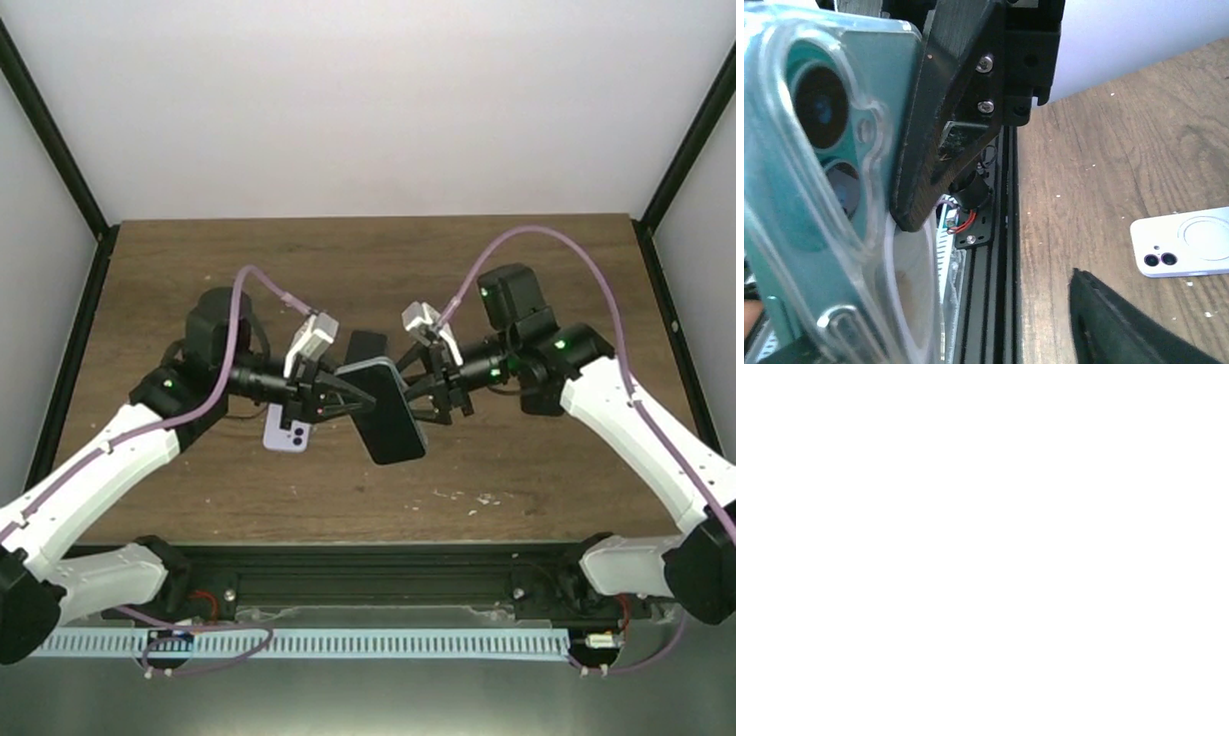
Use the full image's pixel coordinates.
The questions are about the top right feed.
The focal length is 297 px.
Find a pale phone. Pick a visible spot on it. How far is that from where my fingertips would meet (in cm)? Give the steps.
Where the fingertips would meet: at (989, 288), depth ≈ 9.5 cm
Pale phone: at (1179, 243), depth ≈ 33.7 cm
Forward = object depth − fingertip depth = 33.7 − 9.5 = 24.2 cm
Right of the fingertips ≈ 22.3 cm
Down from the fingertips ≈ 3.6 cm
Distance = √(forward² + right² + down²) = √(24.2² + 22.3² + 3.6²) = 33.1 cm
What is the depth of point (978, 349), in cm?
5.3
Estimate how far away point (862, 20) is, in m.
0.062
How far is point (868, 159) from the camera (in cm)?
6.9
